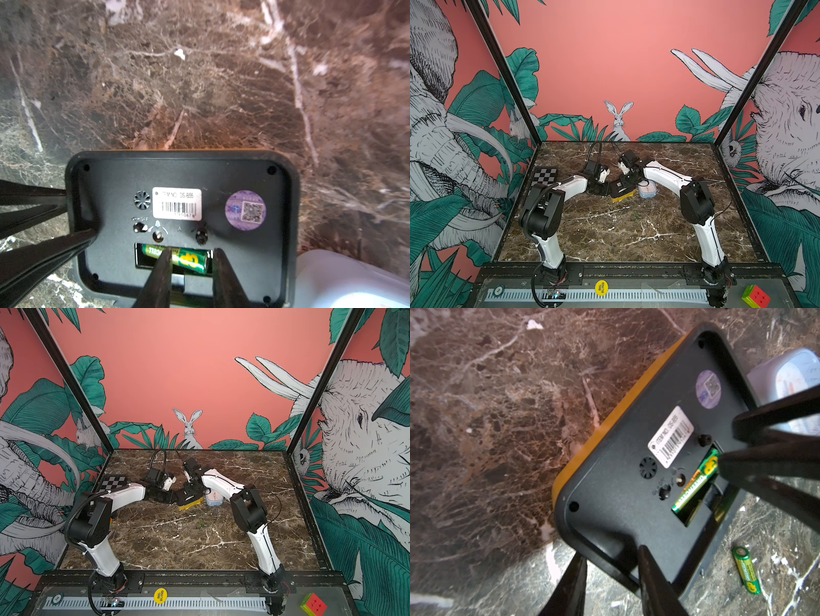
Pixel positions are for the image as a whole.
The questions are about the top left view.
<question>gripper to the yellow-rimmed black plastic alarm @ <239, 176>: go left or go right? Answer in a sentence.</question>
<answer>The yellow-rimmed black plastic alarm @ <239, 176> is positioned to the gripper's right.</answer>
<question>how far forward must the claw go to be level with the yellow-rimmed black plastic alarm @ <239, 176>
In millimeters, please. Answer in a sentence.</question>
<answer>Along the gripper's pointing direction, the yellow-rimmed black plastic alarm @ <239, 176> lies ahead of the fingertips by 24 mm.</answer>
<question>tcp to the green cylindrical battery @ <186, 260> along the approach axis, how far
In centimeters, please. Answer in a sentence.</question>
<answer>Along the gripper's pointing direction, the green cylindrical battery @ <186, 260> lies ahead of the fingertips by 1.0 cm.</answer>
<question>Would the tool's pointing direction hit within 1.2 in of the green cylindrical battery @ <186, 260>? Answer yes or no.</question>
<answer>Yes</answer>
